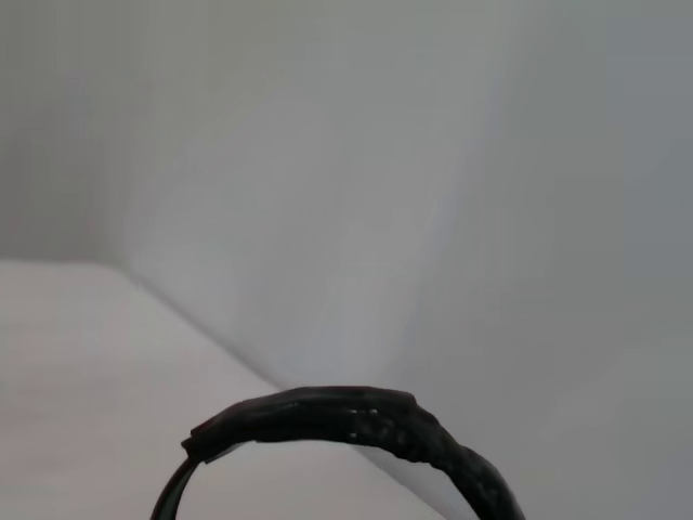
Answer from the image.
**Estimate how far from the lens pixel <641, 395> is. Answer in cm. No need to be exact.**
About 38 centimeters from the camera.

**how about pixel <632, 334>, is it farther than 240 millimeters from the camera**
Yes

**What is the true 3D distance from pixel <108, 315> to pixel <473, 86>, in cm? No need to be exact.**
That's roughly 39 centimeters.

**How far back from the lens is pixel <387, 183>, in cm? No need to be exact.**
Estimated at 49 centimeters.

